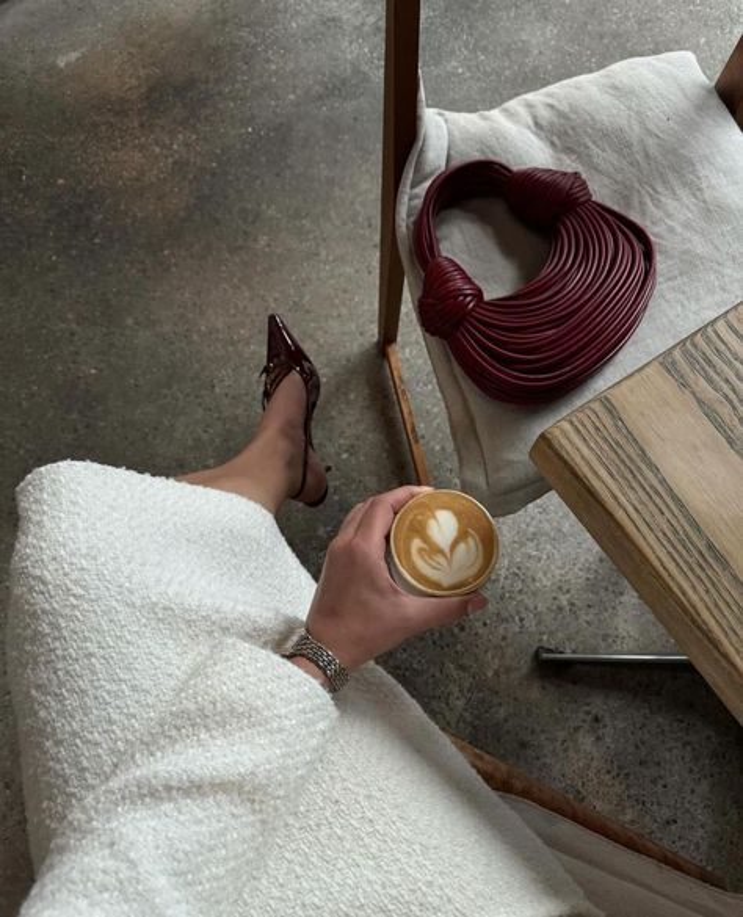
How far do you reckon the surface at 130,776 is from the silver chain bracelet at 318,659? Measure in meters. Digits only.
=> 0.171
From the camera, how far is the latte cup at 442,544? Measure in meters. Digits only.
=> 0.998
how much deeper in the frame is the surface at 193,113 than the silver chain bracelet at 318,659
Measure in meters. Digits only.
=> 0.771
